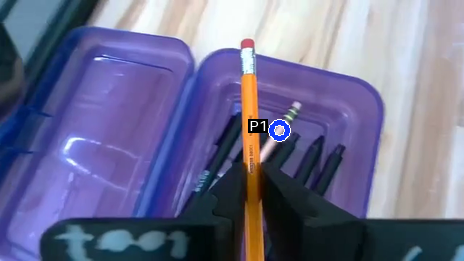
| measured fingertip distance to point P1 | 8.2 cm. |
